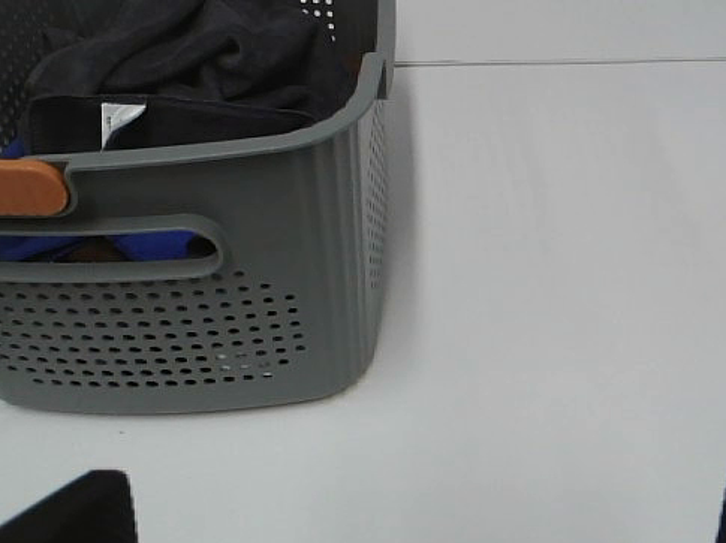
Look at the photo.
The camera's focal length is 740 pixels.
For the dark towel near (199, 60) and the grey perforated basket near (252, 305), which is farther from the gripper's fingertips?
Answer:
The dark towel.
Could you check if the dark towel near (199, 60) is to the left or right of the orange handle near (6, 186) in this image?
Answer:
Right.
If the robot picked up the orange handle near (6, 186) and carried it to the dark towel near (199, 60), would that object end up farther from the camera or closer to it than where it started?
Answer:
Farther.
